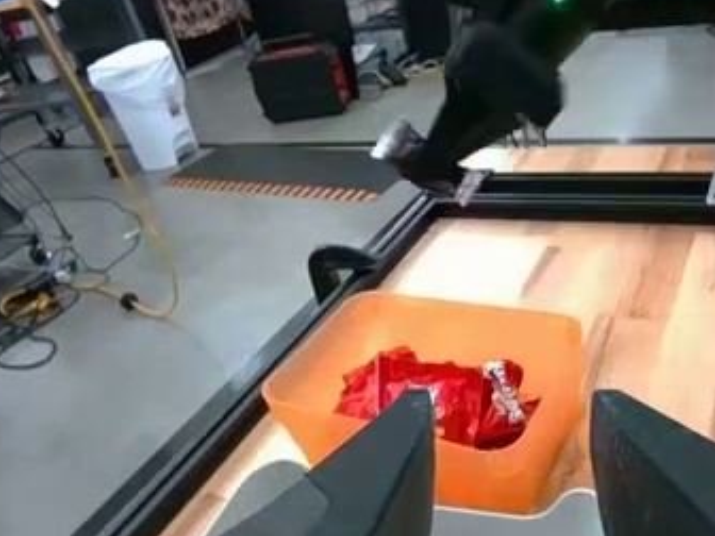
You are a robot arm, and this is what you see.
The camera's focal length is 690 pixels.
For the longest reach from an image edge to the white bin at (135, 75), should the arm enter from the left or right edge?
right

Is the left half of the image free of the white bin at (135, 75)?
no

